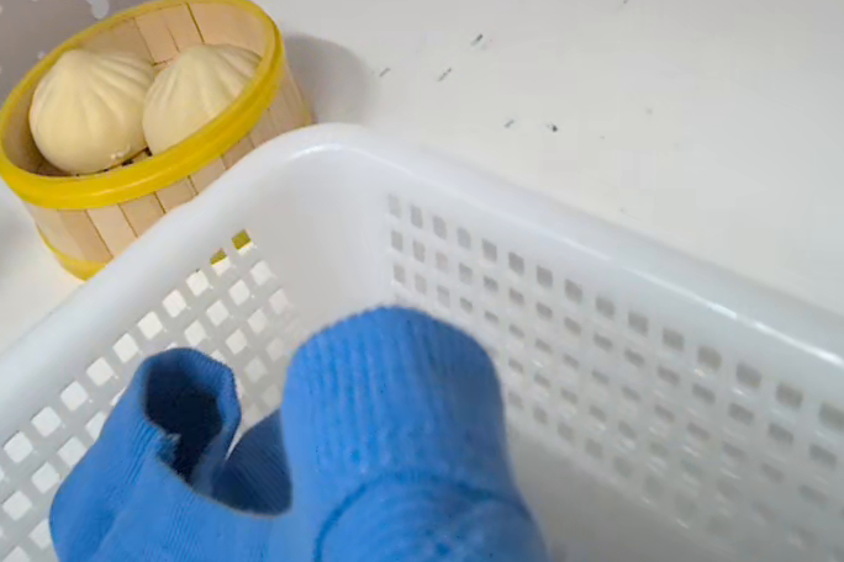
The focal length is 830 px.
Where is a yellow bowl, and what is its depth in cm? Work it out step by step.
Position in the image: (96, 212)
Opposite edges: (20, 198), (273, 22)
Size in the image = √((273 - 20)² + (198 - 22)²) = 308 px
Physical size ≈ 15.9 cm
Distance from the camera = focal length · physical size / size in the image = 830 · 15.9 / 308 = 42.8 cm
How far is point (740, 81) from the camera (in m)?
0.434
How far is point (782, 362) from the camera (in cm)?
20.9
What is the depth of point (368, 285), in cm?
32.2
